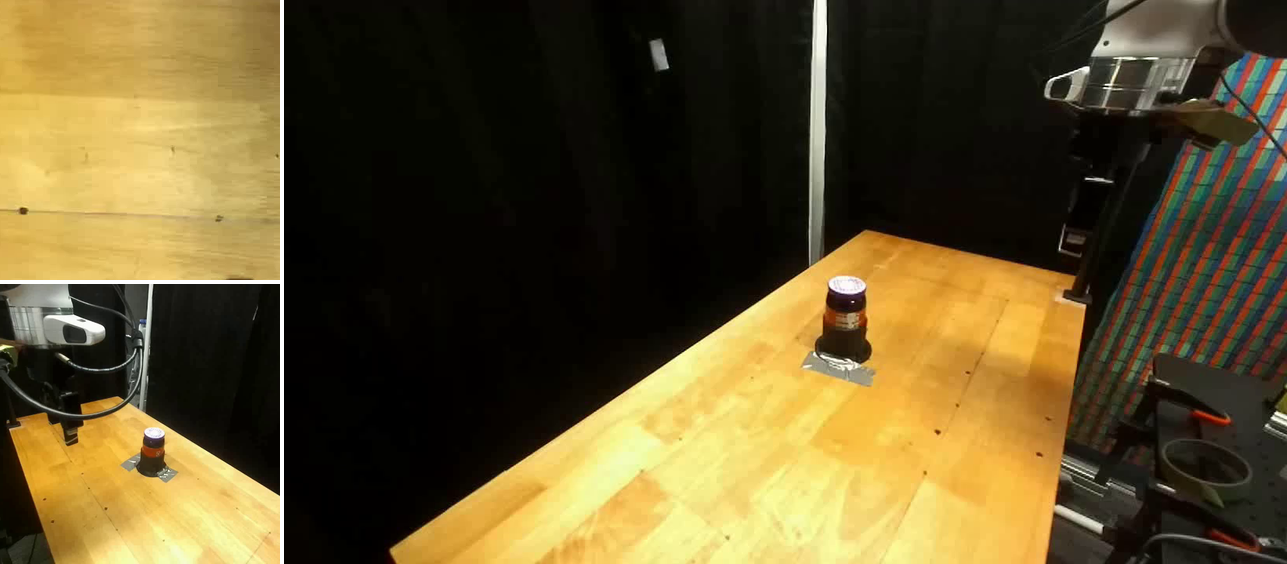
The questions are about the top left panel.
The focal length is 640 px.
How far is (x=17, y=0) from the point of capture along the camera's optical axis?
40.8 centimetres

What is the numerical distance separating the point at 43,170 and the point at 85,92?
0.193ft

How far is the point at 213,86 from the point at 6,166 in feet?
0.46

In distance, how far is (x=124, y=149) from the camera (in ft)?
1.36

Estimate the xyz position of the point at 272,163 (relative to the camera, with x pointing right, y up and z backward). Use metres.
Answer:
(0.081, -0.014, -0.395)

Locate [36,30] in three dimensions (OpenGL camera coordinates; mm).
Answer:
(-57, 63, -410)

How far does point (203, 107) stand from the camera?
39.7cm

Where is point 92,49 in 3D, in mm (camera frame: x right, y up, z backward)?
(-26, 52, -404)

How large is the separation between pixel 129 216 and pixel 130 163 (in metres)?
0.04

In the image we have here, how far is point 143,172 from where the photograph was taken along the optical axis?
1.369 ft

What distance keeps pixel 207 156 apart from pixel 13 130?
11.9 centimetres

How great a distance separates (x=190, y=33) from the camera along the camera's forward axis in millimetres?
388

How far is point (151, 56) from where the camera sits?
15.62 inches

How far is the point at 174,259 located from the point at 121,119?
3.87 inches

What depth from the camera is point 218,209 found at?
412mm

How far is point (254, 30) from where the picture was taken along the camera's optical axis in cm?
37.8

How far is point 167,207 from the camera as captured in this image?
42.0 centimetres

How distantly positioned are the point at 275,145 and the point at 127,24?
11.2 centimetres
